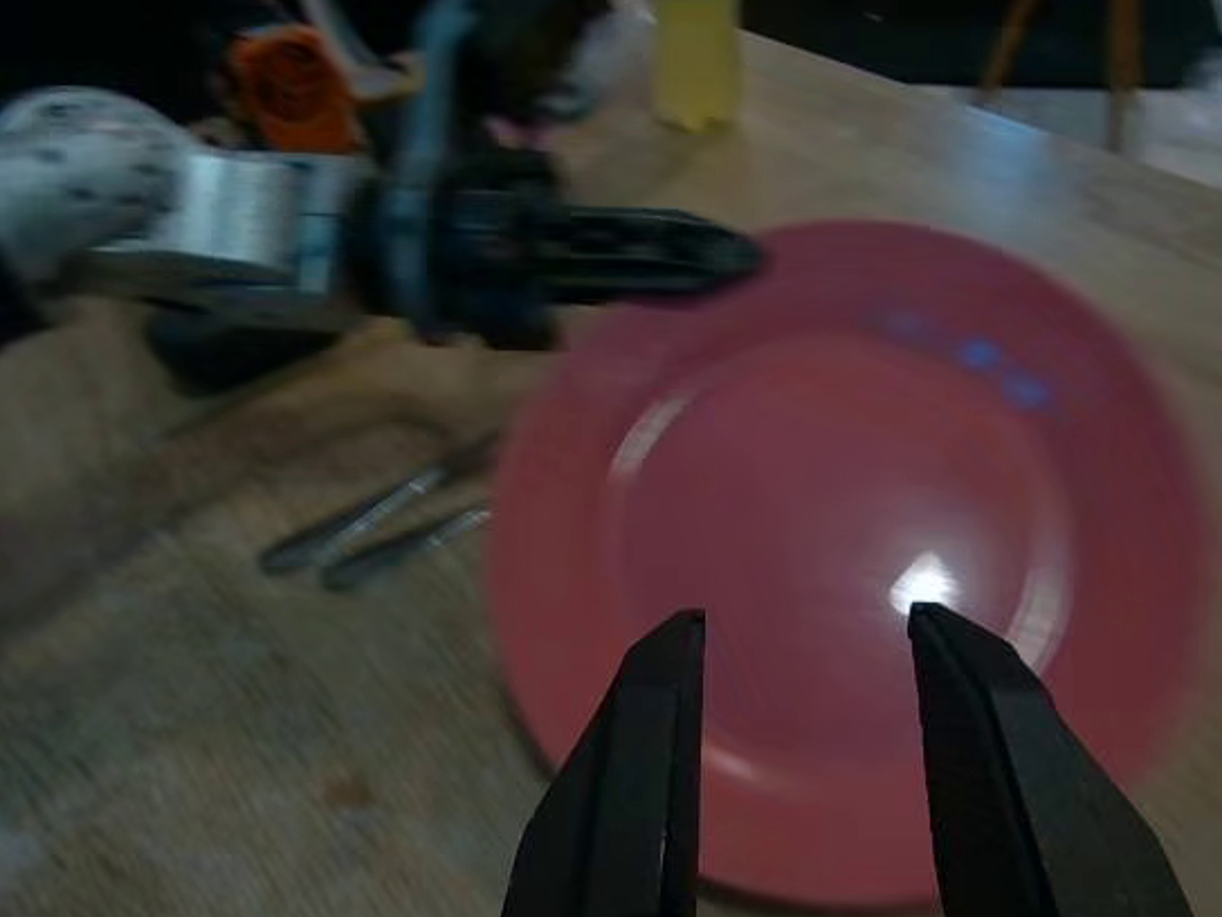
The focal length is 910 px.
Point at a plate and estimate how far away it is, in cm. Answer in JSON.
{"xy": [850, 556], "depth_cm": 29.3}
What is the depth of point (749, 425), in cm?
31.9
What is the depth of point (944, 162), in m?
0.526
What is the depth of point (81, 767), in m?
0.286
